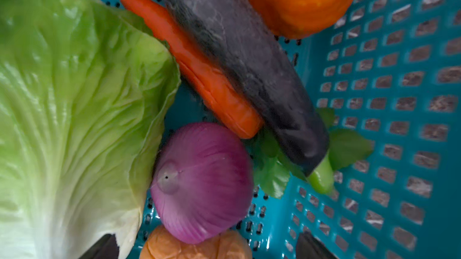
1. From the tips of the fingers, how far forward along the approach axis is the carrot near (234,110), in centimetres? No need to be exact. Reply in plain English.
The forward distance from the fingertips along the approach axis to the carrot near (234,110) is 7 centimetres.
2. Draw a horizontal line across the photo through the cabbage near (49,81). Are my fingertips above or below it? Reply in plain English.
The fingertips appear below the cabbage near (49,81) in the photo.
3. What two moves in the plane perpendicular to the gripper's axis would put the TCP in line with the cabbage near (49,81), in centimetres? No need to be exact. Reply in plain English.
In the gripper's own frame, pointing the fingers straight at the cabbage near (49,81) calls for a shift of 6 centimetres left and 7 centimetres up.
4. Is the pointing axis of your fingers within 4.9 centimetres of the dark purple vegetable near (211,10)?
no
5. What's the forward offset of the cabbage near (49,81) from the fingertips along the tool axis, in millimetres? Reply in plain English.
The approach depth from the fingertips to the cabbage near (49,81) is about 19 millimetres.
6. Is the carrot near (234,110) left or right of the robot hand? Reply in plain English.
In the photo, the carrot near (234,110) is found to the right of the gripper.
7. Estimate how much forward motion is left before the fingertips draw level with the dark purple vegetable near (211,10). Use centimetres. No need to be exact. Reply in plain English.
The along-axis distance from the fingertips to the dark purple vegetable near (211,10) works out to 6 centimetres.
